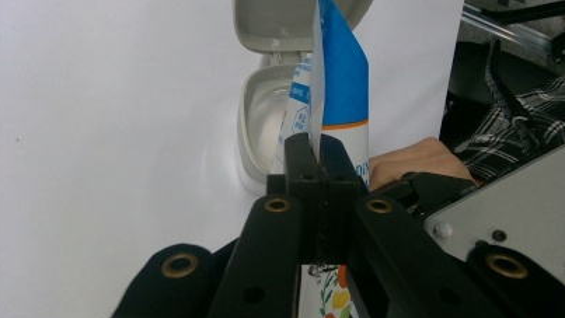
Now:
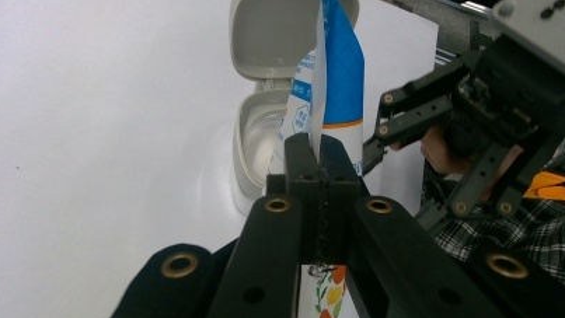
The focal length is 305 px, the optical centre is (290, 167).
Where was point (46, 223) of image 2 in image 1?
[51, 198]
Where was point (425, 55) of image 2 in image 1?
[448, 18]
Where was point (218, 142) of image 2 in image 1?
[222, 115]
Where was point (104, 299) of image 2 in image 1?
[112, 273]
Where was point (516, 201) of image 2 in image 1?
moved
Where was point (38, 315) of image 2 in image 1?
[50, 287]
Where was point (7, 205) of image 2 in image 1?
[11, 179]
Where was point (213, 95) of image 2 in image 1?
[217, 64]
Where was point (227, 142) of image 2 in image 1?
[232, 115]
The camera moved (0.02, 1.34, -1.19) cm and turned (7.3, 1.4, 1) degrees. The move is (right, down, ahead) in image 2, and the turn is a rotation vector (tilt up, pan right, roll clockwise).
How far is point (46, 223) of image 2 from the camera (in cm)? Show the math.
In image 1: (51, 198)
Lens distortion: small
Corrected for the turn = (51, 198) rotated by (-7.3, -1.4, -1) degrees = (34, 244)
Parallax in y = 244 - 223 = 21 px
Pixels from centre = 244 - 167 = 77 px
Depth = (focal length · move down - pixels from centre · move ahead) / parallax = (305 · 1.34 - 77 · (-1.19)) / 21 = (408.7 - (-91.63)) / 21 = 500.33 / 21 = 23.8 cm
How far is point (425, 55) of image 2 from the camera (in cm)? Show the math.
In image 1: (448, 18)
Lens distortion: small
Corrected for the turn = (448, 18) rotated by (-7.3, -1.4, -1) degrees = (429, 63)
Parallax in y = 63 - 55 = 8 px, too small to triangulate
Depth ≈ 39.9 cm
